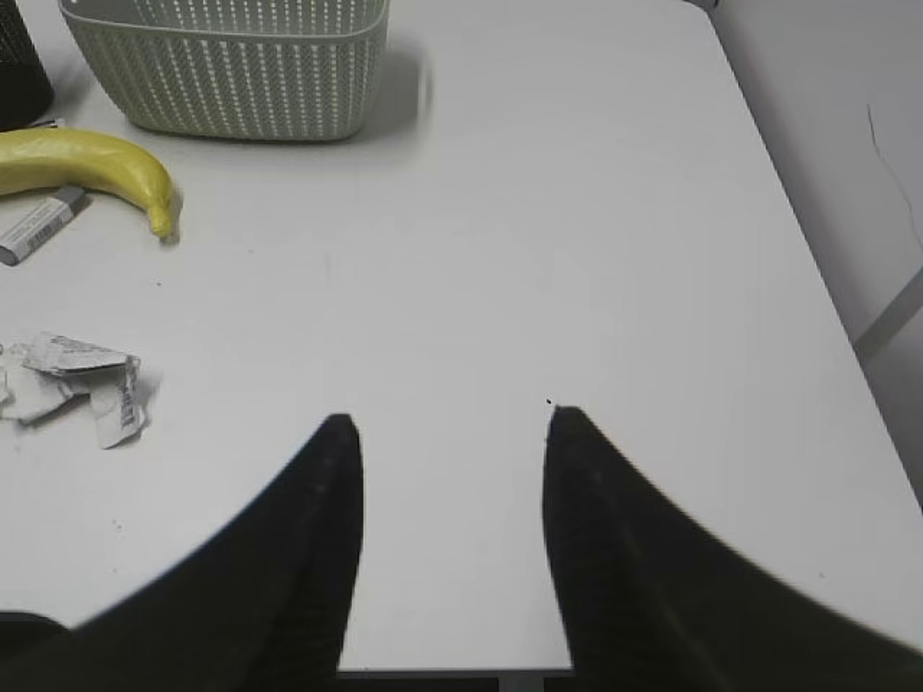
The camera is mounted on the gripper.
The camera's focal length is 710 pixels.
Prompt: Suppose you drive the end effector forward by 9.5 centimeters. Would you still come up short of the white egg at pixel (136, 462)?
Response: This photo doesn't show any white egg.

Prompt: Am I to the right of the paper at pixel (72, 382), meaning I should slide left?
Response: Yes

